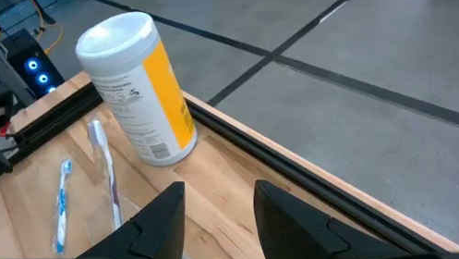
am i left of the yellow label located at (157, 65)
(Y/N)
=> N
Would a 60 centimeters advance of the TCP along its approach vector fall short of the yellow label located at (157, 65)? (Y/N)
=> N
